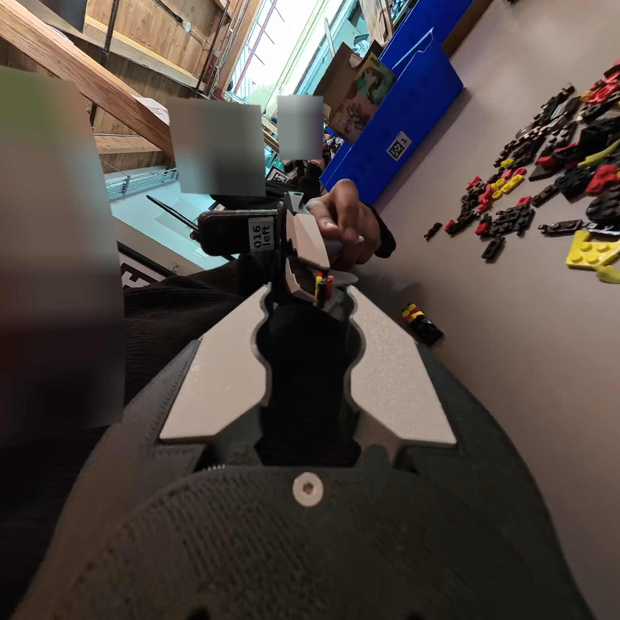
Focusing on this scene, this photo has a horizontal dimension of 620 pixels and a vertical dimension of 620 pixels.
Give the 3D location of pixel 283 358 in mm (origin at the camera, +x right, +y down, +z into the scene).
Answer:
(-26, 48, 257)

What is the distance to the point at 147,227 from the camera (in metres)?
4.08

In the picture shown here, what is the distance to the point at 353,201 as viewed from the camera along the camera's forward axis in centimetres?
22.7

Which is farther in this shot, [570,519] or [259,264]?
[259,264]

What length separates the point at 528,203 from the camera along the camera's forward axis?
0.21 meters

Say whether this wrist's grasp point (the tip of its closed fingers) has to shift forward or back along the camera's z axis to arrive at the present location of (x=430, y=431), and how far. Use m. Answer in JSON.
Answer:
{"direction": "back", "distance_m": 0.089}

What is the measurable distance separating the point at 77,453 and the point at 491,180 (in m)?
0.44

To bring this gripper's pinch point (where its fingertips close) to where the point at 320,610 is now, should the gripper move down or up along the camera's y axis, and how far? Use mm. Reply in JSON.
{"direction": "down", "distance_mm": 57}

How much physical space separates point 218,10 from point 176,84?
1.47 metres

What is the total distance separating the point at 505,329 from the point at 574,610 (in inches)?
6.53

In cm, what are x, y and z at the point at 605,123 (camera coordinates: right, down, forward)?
(20.4, -12.8, 17.9)

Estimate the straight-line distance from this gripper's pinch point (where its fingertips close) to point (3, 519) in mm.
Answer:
261

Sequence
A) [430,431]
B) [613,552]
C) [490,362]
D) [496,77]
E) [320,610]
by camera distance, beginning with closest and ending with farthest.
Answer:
1. [320,610]
2. [430,431]
3. [613,552]
4. [490,362]
5. [496,77]

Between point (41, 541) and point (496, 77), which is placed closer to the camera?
point (41, 541)

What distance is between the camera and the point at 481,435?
6.3 centimetres

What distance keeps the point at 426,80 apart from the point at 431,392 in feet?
1.88

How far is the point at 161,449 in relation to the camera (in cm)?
6.0

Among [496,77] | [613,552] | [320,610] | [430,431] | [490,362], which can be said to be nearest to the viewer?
[320,610]

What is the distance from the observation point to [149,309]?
14.89 inches

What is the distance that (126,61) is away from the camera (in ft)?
11.37

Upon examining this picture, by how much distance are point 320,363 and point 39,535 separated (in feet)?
0.76

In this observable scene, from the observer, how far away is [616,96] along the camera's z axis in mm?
189

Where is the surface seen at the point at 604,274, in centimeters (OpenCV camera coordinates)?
(15.9, -1.9, 14.1)

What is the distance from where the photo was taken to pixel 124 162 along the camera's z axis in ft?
14.63

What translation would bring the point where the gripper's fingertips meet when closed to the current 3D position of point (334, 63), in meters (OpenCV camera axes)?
(0.052, -0.511, 0.401)

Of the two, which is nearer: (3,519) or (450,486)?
(450,486)

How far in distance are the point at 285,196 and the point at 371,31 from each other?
1.39 m
